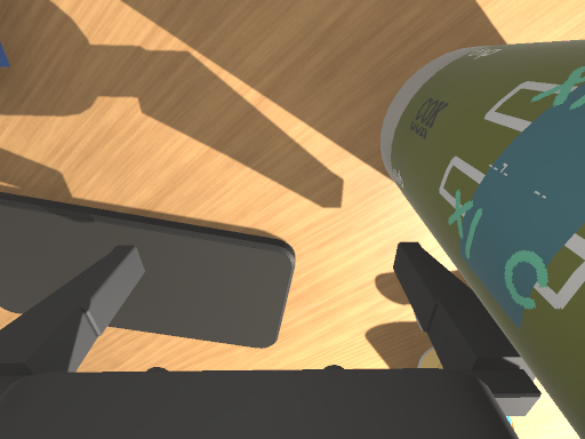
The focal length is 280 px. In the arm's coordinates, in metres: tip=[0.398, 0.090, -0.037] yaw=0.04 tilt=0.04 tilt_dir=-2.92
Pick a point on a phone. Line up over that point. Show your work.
Phone: at (176, 280)
Where the gripper would land: (273, 224)
Error right in the picture ~ -0.046 m
Error up in the picture ~ -0.026 m
Picture right, in the arm's axes = (cos(yaw), sin(yaw)) = (cos(0.04), sin(0.04)) = (0.999, 0.040)
Picture up, in the arm's axes = (-sin(yaw), cos(yaw)) = (-0.040, 0.999)
Move = error right * picture right + error up * picture up = -0.046 * (0.999, 0.040) + (-0.026) * (-0.040, 0.999) = (-0.045, -0.028) m
New position = tip + move = (0.398, 0.090) + (-0.045, -0.028) = (0.353, 0.062) m
Length of the move = sqrt((-0.045)**2 + (-0.028)**2) = 0.053 m
Lined up before moving (within 0.02 m)? 0.053 >= 0.02, so no
